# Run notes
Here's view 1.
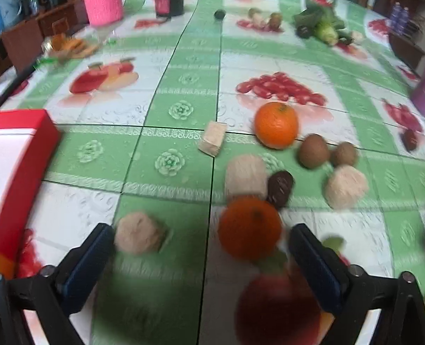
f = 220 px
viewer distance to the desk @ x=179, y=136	15.9 cm
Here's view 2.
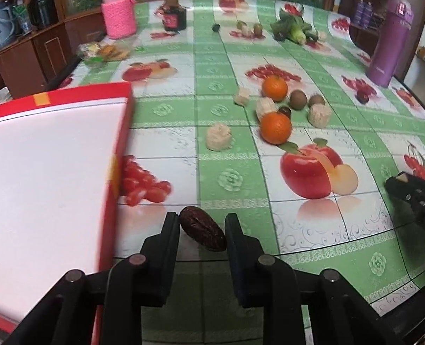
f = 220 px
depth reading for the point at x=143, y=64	32.0 cm
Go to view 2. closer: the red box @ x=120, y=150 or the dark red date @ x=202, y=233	The dark red date
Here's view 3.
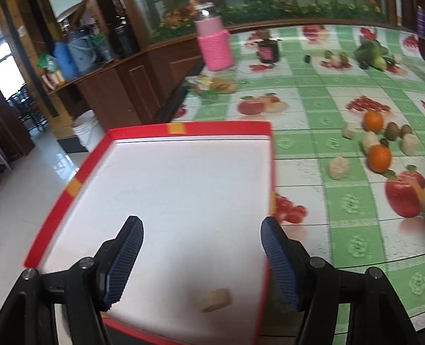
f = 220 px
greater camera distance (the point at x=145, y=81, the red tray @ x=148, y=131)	The point at x=145, y=81
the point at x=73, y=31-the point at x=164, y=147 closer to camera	The point at x=164, y=147
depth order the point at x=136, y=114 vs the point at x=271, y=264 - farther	The point at x=136, y=114
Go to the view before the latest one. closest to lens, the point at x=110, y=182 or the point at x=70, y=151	The point at x=110, y=182
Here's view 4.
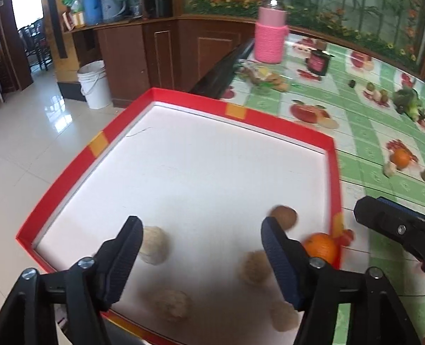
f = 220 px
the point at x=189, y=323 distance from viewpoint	13.3 cm
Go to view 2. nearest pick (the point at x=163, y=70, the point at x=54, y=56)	The point at x=163, y=70
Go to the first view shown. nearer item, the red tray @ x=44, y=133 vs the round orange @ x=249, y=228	The round orange
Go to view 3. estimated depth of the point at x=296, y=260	7.7 cm
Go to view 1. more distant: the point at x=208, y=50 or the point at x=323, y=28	The point at x=323, y=28
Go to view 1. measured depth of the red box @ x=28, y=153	11.2 cm
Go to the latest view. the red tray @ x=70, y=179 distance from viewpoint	18.4 cm
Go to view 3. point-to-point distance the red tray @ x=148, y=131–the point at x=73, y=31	150.4 cm
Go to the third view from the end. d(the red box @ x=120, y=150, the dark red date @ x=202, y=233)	10.4 cm
